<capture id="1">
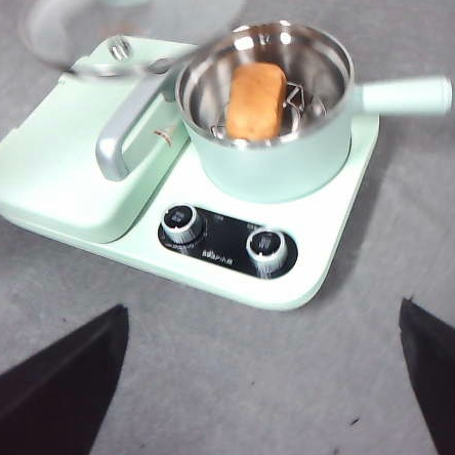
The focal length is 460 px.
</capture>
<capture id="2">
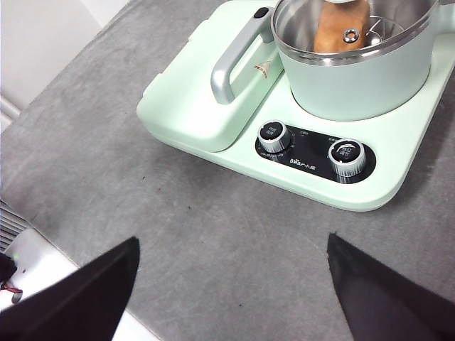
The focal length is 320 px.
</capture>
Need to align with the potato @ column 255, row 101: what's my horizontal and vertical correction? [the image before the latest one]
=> left 0.3 inches, up 0.5 inches
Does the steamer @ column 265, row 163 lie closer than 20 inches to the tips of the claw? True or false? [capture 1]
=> true
